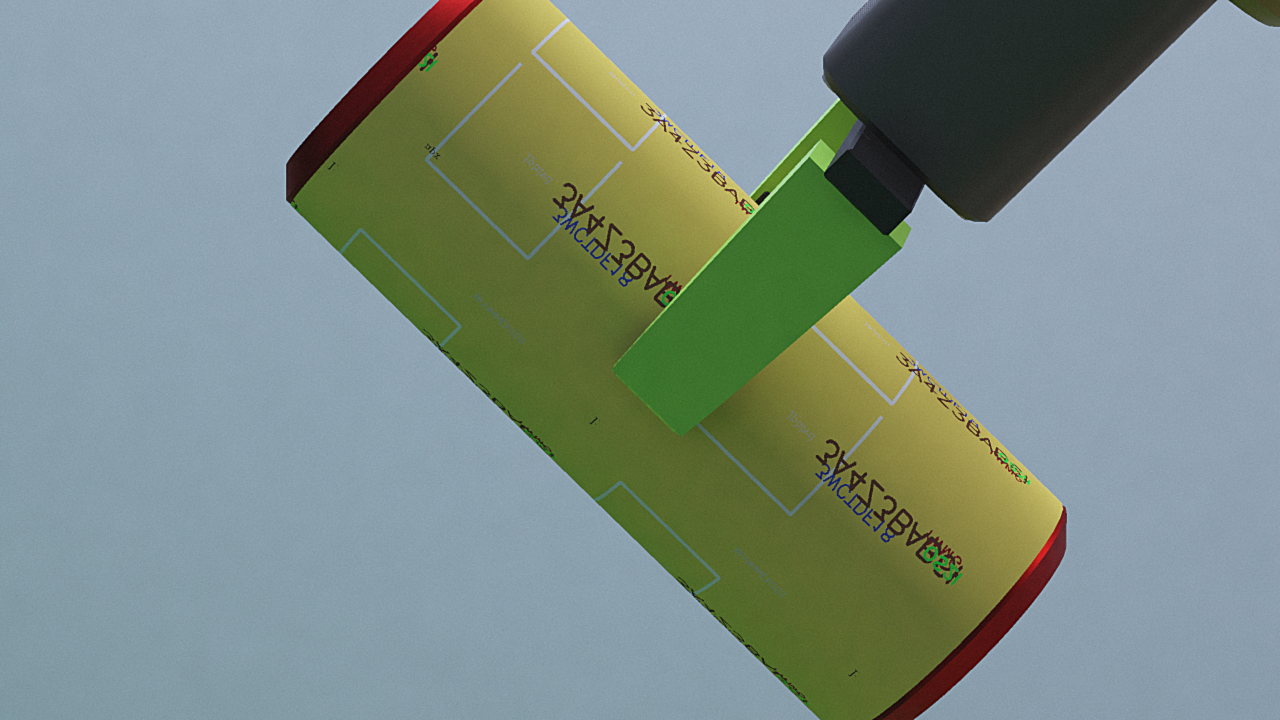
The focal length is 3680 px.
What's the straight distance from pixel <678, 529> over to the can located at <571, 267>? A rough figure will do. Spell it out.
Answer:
forty-six millimetres
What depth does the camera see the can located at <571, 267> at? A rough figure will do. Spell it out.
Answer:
five hundred seventy-three millimetres
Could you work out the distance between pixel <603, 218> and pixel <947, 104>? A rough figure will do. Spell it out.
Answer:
fifty-eight millimetres
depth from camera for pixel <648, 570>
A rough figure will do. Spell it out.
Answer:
three thousand seven hundred fourteen millimetres
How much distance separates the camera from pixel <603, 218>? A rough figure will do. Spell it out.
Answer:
five hundred seventy-four millimetres
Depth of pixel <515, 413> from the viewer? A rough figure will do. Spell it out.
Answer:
five hundred ninety-two millimetres
